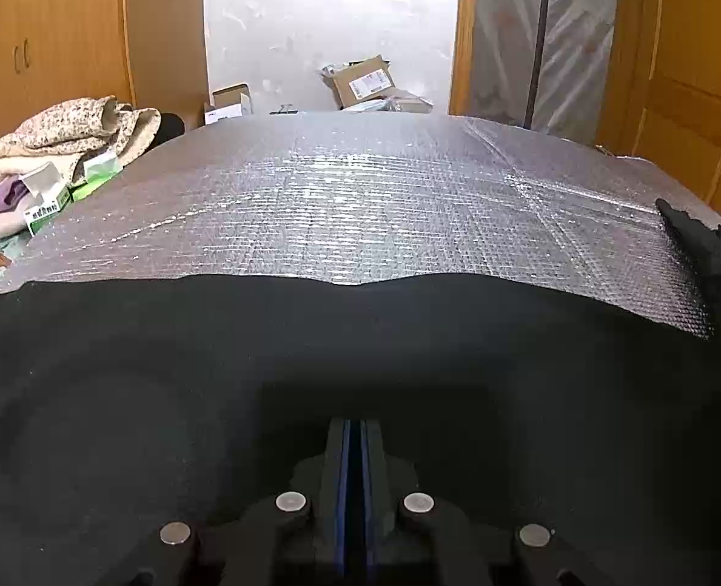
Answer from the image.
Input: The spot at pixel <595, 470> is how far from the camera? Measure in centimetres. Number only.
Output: 10.0
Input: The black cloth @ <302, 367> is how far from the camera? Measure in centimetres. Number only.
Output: 13.0
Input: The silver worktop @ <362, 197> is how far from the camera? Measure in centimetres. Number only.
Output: 27.8
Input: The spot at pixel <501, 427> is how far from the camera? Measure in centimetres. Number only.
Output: 11.4
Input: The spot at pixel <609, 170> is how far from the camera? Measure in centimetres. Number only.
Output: 43.7
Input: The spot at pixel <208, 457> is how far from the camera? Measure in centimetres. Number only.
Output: 10.4
